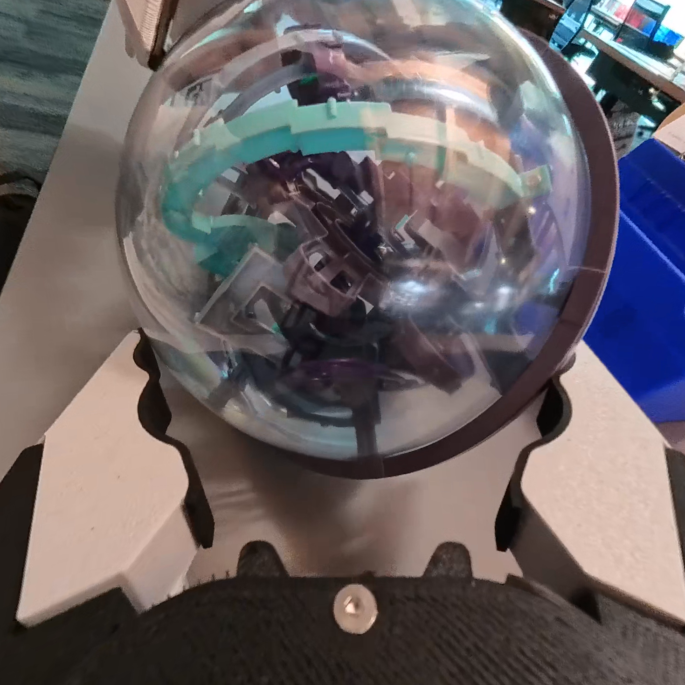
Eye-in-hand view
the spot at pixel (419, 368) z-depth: 93mm
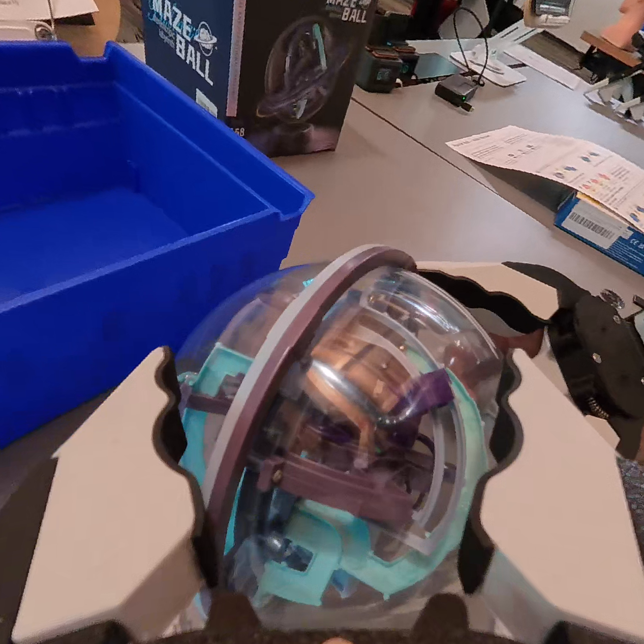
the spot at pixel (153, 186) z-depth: 386mm
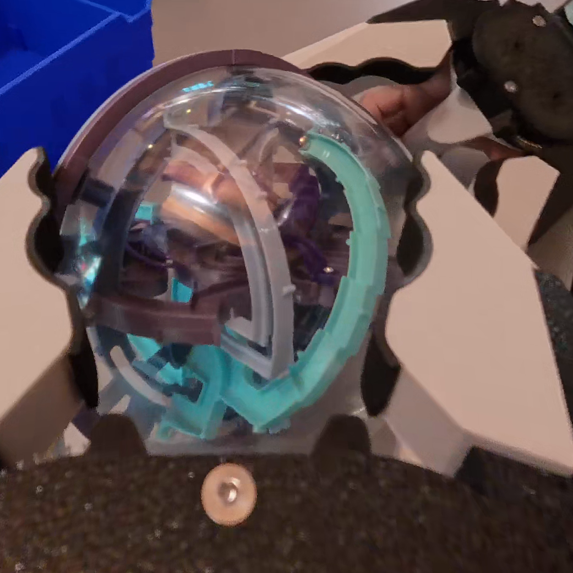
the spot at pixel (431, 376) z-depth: 74mm
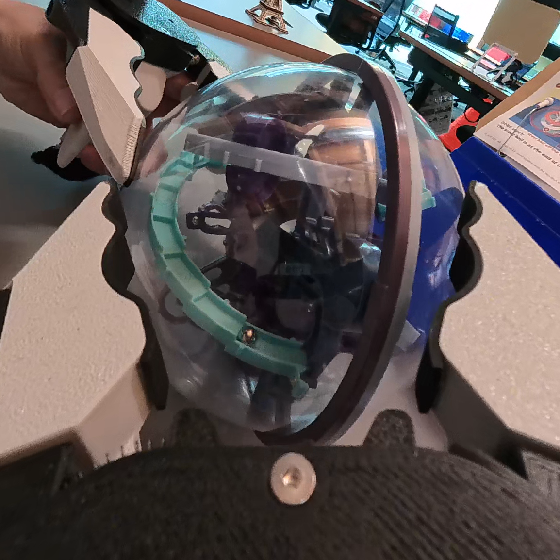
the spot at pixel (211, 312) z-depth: 124mm
